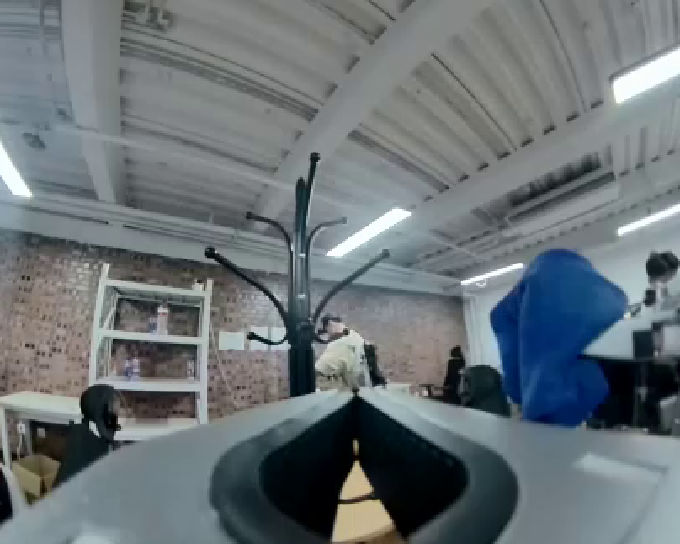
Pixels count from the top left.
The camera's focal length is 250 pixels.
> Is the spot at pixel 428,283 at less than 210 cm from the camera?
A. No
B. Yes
A. No
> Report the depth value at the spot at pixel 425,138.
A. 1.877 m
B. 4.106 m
A. 1.877 m
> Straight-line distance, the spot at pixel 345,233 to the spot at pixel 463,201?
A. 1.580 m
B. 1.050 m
A. 1.580 m
